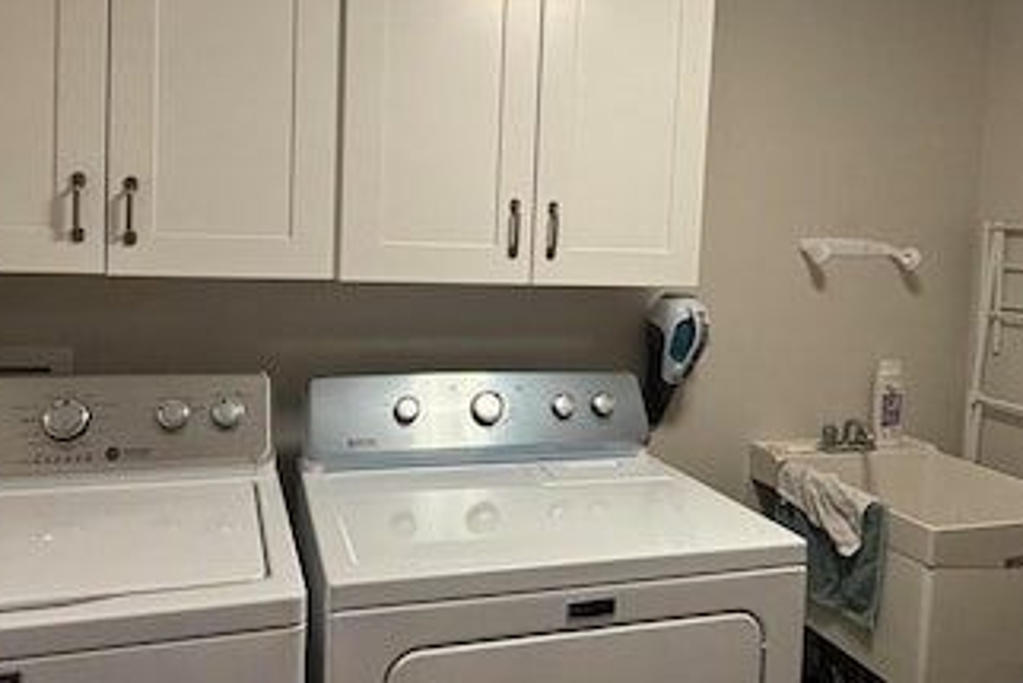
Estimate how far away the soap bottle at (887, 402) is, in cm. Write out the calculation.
Opposite edges: (890, 359), (886, 443)
Real size ≈ 24.7 cm
Size in the image = √((890 - 886)² + (443 - 359)²) = 84 px
Focal length ≈ 850 px
Distance = focal length · real size / size in the image = 850 · 24.7 / 84 = 249.9 cm
